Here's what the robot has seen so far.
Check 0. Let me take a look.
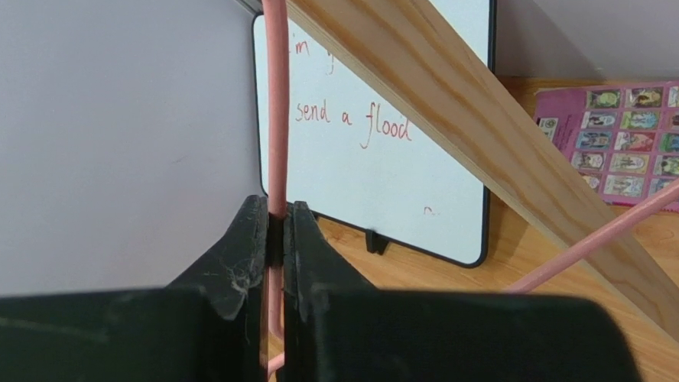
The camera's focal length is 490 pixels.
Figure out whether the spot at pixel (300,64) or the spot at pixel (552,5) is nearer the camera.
the spot at pixel (552,5)
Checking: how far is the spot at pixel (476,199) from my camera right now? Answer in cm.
approx. 53.0 centimeters
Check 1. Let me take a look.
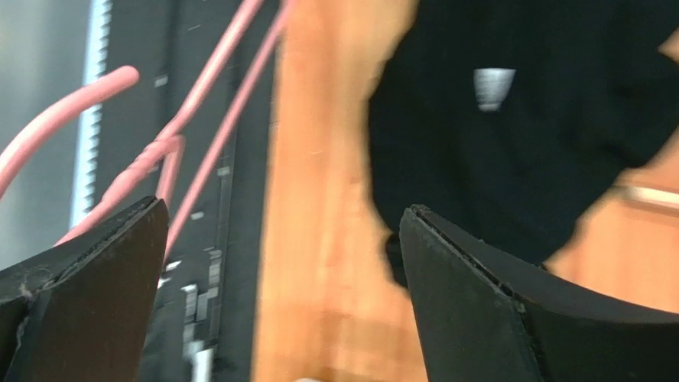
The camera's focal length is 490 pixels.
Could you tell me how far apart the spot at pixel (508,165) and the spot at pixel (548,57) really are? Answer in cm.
approx. 8.4 centimeters
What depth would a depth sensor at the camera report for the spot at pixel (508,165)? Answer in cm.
approx. 36.9 centimeters
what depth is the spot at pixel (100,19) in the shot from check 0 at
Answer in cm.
approx. 61.4 centimeters
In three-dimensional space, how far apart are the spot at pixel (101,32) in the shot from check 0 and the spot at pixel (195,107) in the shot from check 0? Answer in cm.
approx. 17.5 centimeters
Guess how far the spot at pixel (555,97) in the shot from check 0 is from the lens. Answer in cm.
approx. 59.1 centimeters
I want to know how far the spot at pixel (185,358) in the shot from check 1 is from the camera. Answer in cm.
approx. 42.7 centimeters
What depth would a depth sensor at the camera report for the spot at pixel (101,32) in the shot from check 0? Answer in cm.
approx. 61.9 centimeters
